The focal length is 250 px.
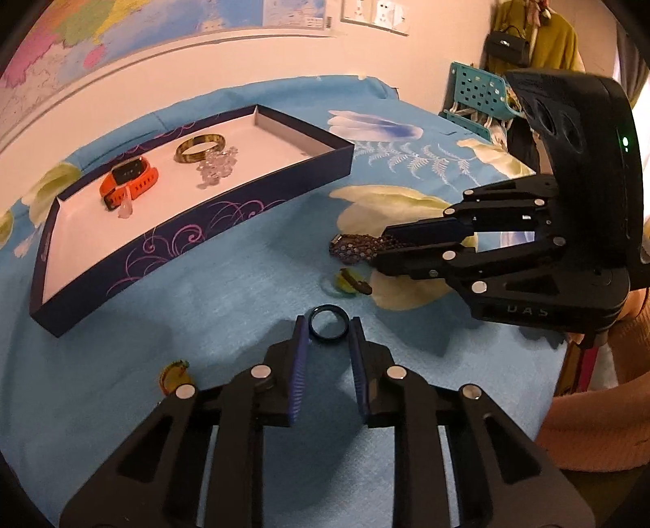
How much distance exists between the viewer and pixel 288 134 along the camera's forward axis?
0.265 meters

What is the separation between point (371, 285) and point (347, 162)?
121mm

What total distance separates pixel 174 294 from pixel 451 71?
3.541 feet

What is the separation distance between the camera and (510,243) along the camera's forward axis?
0.187m

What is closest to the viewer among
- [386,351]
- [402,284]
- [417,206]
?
[386,351]

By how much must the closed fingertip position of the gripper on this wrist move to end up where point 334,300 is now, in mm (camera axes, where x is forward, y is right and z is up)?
(11, 4, 13)

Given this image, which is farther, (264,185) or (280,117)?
(280,117)

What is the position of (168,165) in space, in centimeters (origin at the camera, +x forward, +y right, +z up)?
(22.7, -18.0, 11.1)

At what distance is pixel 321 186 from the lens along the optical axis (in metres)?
0.211

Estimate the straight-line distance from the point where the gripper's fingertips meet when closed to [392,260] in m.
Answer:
0.056

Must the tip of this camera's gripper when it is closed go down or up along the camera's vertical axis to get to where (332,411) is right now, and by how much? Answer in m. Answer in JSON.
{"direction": "down", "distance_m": 0.035}

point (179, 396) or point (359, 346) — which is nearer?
point (179, 396)

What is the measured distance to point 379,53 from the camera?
17.68 inches

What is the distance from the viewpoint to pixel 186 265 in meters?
0.147

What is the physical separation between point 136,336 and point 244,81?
418 millimetres

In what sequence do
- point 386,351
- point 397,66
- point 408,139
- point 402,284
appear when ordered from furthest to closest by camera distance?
point 397,66, point 408,139, point 402,284, point 386,351

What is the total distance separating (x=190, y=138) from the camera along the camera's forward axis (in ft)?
0.821

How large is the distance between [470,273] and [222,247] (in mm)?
150

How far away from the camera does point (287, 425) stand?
6.7 centimetres

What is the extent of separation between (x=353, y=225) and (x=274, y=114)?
0.198 meters

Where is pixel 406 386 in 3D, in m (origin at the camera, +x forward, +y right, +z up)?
(0.071, 0.026, -0.040)

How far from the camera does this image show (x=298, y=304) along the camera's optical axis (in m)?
0.138

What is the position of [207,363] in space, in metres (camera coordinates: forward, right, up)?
(0.110, -0.061, -0.052)

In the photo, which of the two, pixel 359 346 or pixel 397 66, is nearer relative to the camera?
pixel 359 346

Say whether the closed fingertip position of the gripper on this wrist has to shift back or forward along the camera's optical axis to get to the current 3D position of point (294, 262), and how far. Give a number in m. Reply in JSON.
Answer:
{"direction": "forward", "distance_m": 0.026}

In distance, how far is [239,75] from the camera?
31.6cm

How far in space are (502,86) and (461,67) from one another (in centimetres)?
17.4
